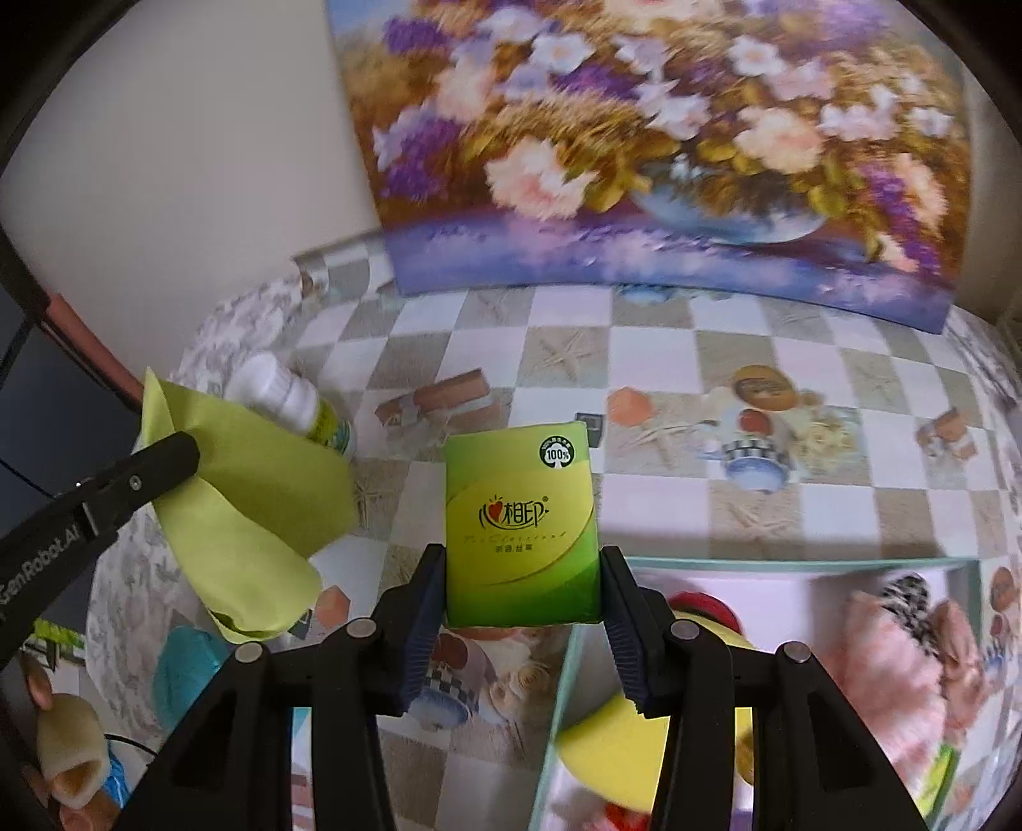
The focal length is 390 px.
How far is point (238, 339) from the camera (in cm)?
43.5
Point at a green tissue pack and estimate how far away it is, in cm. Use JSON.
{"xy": [523, 552], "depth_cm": 11.2}
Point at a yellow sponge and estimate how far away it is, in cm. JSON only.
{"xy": [612, 751], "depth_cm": 13.3}
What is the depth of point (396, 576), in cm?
23.6
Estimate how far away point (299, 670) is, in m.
0.066
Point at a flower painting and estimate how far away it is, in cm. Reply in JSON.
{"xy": [484, 139], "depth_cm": 24.1}
